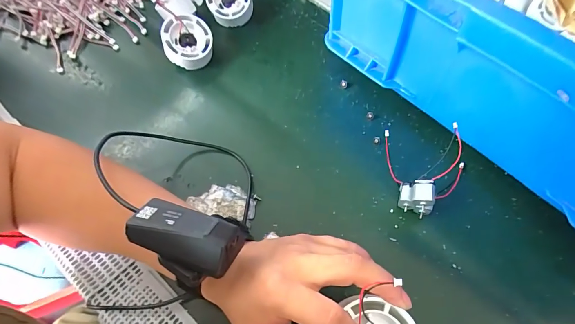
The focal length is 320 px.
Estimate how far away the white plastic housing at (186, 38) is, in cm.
37.5
